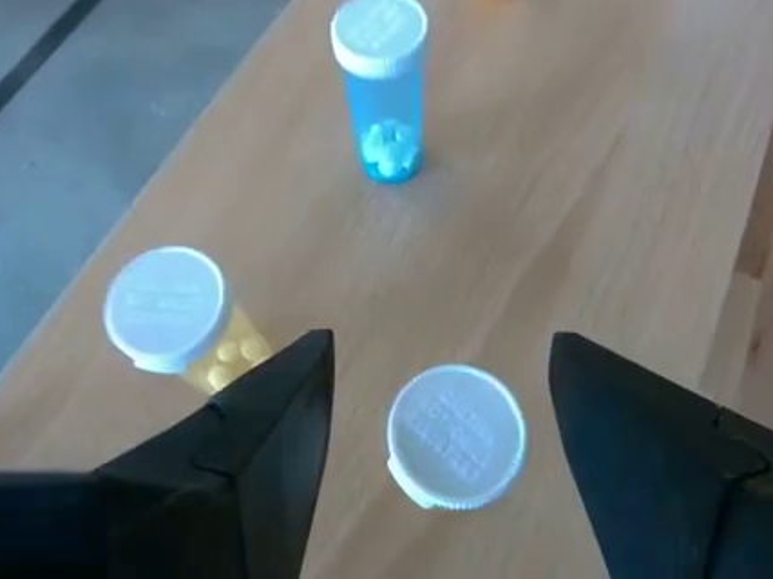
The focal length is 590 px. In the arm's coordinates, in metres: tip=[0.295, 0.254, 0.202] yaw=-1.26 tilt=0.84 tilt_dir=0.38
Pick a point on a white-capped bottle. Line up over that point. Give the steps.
White-capped bottle: at (455, 438)
Going straight down, the gripper lands at: (454, 373)
Gap right in the image ≈ 0.000 m
Gap up in the image ≈ -0.013 m
Image right, in the arm's axes = (cos(yaw), sin(yaw)) = (cos(-1.26), sin(-1.26)) = (0.306, -0.952)
Image up, in the arm's axes = (-sin(yaw), cos(yaw)) = (0.952, 0.306)
Move = gap right · image right + gap up · image up = 0.000 · (0.306, -0.952) + (-0.013) · (0.952, 0.306) = (-0.012, -0.004) m
Goal = tip + move = (0.295, 0.254) + (-0.012, -0.004) = (0.283, 0.250) m
Length of the move = √((-0.012)² + (-0.004)²) = 0.013 m
Lined up already (within 0.02 m)? 0.013 < 0.02, so yes
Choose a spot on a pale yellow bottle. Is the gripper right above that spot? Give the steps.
Pale yellow bottle: at (176, 315)
Going straight down, the gripper lands at: (454, 373)
Gap right in the image ≈ -0.059 m
Gap up in the image ≈ 0.014 m
Image right, in the arm's axes = (cos(yaw), sin(yaw)) = (cos(-1.26), sin(-1.26)) = (0.306, -0.952)
Image up, in the arm's axes = (-sin(yaw), cos(yaw)) = (0.952, 0.306)
Move = gap right · image right + gap up · image up = -0.059 · (0.306, -0.952) + 0.014 · (0.952, 0.306) = (-0.005, 0.060) m
Goal = tip + move = (0.295, 0.254) + (-0.005, 0.060) = (0.290, 0.314) m
Length of the move = √((-0.005)² + 0.060²) = 0.060 m
Lined up (within 0.02 m)? 0.060 ≥ 0.02, so no
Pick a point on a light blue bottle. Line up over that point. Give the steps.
Light blue bottle: at (382, 82)
Going straight down, the gripper lands at: (454, 373)
Gap right in the image ≈ -0.016 m
Gap up in the image ≈ 0.086 m
Image right, in the arm's axes = (cos(yaw), sin(yaw)) = (cos(-1.26), sin(-1.26)) = (0.306, -0.952)
Image up, in the arm's axes = (-sin(yaw), cos(yaw)) = (0.952, 0.306)
Move = gap right · image right + gap up · image up = -0.016 · (0.306, -0.952) + 0.086 · (0.952, 0.306) = (0.077, 0.042) m
Goal = tip + move = (0.295, 0.254) + (0.077, 0.042) = (0.372, 0.296) m
Length of the move = √(0.077² + 0.042²) = 0.088 m
Lined up already (within 0.02 m)? 0.088 ≥ 0.02, so no
